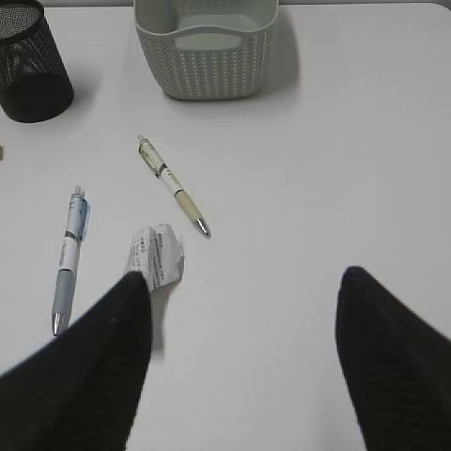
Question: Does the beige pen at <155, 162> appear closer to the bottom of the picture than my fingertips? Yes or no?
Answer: no

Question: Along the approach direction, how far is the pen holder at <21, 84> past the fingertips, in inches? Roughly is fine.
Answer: 15in

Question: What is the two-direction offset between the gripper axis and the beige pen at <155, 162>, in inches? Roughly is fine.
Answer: left by 3in, down by 3in

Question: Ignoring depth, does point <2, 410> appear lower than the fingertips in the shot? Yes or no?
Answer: yes

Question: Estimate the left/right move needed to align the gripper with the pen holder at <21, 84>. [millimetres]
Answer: left by 216mm

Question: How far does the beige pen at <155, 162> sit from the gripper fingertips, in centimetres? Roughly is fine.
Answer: 35cm

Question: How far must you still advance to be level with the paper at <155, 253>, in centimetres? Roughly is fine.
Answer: 22cm

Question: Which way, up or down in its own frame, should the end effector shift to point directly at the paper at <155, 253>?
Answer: down

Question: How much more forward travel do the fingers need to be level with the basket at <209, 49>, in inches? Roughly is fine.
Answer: 15in

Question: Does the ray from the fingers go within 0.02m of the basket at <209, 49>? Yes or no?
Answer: no

